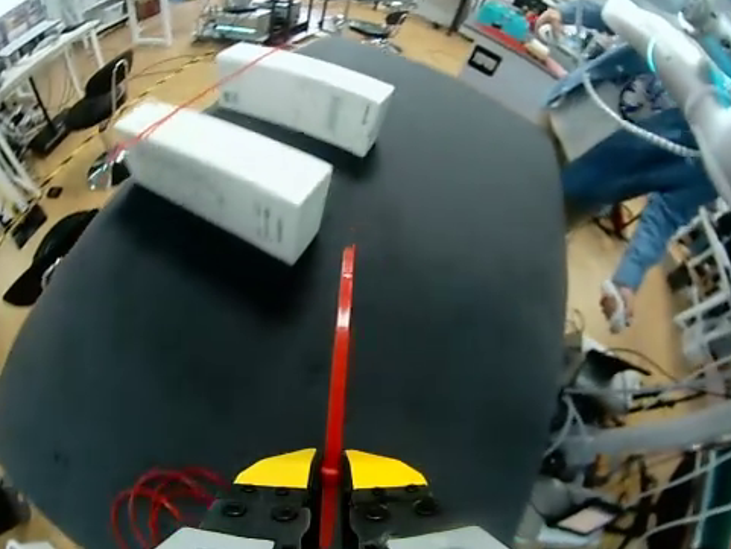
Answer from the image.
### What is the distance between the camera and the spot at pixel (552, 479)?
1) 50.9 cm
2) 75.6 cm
2

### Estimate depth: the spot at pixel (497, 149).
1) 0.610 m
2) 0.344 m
1

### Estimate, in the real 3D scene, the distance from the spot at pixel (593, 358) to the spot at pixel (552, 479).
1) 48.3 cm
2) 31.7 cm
1

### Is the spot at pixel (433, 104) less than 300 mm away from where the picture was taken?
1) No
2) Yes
1

